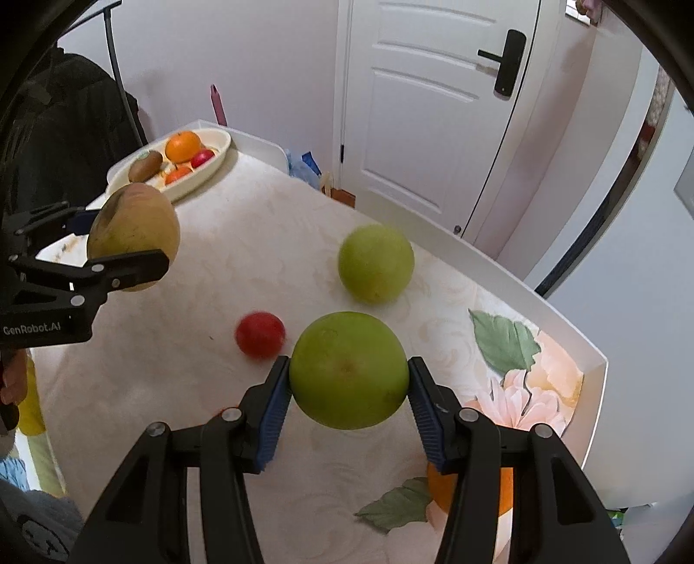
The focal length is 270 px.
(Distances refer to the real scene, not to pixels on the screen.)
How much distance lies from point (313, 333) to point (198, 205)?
0.245m

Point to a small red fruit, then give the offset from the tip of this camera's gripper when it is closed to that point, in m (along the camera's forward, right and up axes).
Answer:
[260,334], offset (0.022, -0.053, 0.013)

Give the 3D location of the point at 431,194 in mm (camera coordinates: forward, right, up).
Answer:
(1112, 385, 464)

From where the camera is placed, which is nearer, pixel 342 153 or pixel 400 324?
pixel 400 324

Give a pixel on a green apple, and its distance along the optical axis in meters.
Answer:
[349, 370], 0.094 meters

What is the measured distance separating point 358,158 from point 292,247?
1230 mm

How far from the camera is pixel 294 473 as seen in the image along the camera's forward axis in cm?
12.7

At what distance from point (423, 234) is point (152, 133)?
2.958ft

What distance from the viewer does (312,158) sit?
4.048 feet

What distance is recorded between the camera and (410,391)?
0.353ft

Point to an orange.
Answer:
(505, 490)

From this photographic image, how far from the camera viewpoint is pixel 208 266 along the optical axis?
0.207 m

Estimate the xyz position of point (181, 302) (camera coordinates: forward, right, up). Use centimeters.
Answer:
(18.5, -13.4, -0.5)

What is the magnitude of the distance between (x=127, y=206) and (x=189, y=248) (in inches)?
4.49

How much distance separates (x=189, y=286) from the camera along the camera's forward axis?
0.194 meters

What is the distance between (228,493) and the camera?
0.044 metres

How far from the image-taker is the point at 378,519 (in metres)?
0.112

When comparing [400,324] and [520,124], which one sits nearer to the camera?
[400,324]

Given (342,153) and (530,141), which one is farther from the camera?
(342,153)

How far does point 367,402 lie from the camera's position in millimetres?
92
